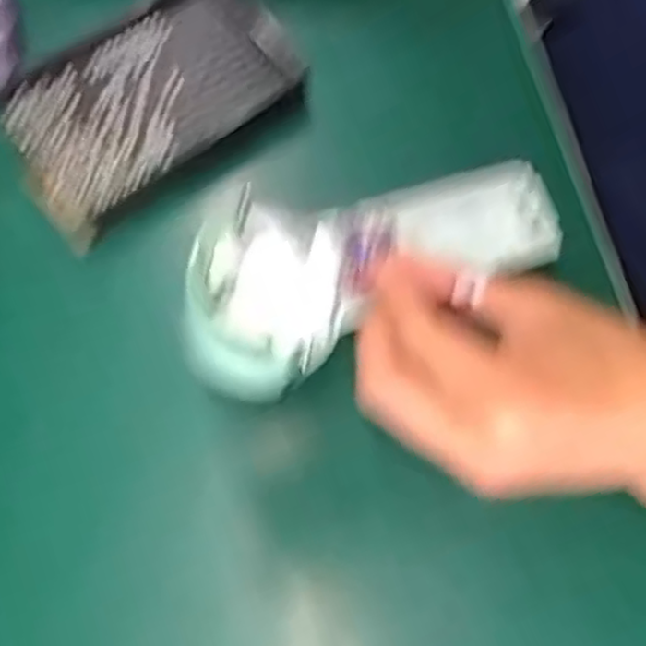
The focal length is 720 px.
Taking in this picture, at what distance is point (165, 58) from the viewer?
0.37m

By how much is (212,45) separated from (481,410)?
24.5 cm

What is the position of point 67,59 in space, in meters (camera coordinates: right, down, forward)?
(-0.132, -0.136, 0.372)

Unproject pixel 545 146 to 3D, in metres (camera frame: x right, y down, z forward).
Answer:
(0.155, -0.123, 0.502)

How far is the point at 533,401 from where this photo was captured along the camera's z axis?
241 millimetres

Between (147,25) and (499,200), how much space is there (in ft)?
0.68

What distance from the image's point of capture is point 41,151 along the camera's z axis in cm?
35.8

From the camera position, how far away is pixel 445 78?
47.4cm

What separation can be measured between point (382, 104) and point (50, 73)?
0.21m

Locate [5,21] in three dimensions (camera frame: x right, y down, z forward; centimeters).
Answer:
(-16.3, -15.5, 36.9)

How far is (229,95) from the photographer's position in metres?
0.36

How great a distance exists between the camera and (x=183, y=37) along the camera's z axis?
377 millimetres

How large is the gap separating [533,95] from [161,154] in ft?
0.88

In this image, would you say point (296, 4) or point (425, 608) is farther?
point (425, 608)

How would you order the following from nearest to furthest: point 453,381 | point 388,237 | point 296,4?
point 453,381 < point 388,237 < point 296,4

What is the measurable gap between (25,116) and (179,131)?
0.08 meters

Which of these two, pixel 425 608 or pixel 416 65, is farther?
pixel 425 608

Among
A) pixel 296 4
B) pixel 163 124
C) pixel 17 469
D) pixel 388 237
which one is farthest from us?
pixel 17 469

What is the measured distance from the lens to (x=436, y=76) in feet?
1.55

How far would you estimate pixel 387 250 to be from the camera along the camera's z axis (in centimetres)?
30.6

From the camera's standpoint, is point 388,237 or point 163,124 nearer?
point 388,237

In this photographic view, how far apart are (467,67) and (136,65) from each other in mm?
218

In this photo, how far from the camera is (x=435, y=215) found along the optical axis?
0.32 m
